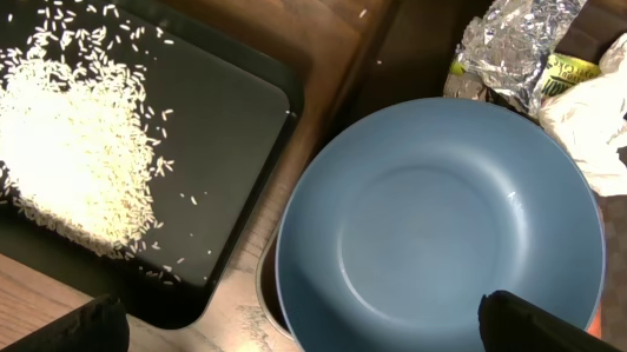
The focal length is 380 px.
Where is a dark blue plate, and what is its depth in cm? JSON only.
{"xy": [441, 214], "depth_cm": 27.7}
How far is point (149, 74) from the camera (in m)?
0.270
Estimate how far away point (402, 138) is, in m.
0.254
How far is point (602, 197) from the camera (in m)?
0.277
